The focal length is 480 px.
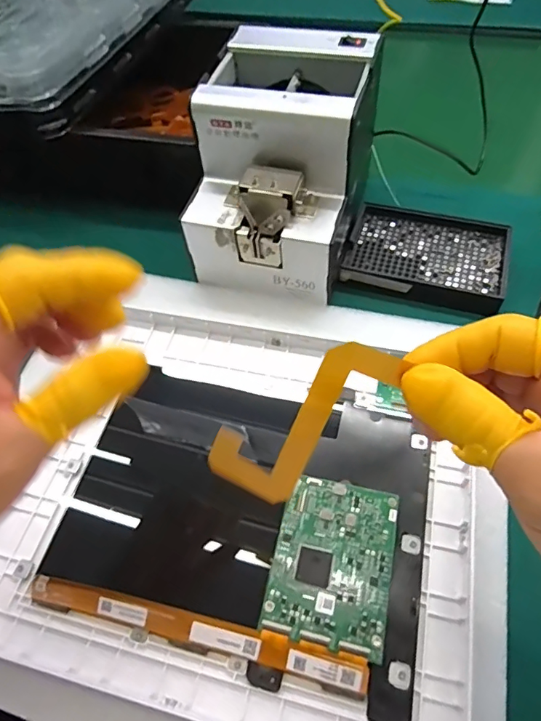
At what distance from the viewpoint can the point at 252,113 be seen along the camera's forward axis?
1.142 feet

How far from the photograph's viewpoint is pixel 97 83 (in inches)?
19.12

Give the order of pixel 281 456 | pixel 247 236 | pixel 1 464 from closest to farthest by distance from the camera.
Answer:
pixel 1 464 < pixel 281 456 < pixel 247 236

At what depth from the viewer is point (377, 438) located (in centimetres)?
33.9

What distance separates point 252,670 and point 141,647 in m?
0.07

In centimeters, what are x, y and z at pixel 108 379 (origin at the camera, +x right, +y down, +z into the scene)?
(-6.1, 0.7, 18.1)

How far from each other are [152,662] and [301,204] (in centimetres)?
32.3

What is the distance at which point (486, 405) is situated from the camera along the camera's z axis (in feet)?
0.54

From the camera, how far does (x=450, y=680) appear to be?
262 mm

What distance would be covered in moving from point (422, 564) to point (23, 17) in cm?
69.8

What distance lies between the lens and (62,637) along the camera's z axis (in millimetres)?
290

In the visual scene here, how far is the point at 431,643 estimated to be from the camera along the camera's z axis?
27.4 centimetres

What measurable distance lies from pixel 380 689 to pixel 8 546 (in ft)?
0.81

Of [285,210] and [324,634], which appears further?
[285,210]

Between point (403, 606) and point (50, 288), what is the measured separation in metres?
0.26

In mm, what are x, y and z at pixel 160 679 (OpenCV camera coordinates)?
(-62, 180, 271)

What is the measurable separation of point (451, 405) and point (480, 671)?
19.5 centimetres

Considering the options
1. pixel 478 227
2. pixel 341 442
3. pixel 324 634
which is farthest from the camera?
pixel 478 227

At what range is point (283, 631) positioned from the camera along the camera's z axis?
0.894 ft

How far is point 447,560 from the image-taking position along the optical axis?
0.30 m

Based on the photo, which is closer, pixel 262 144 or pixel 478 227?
pixel 262 144

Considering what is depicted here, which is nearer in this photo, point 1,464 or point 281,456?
point 1,464

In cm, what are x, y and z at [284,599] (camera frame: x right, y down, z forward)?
(0.8, 14.0, 28.1)
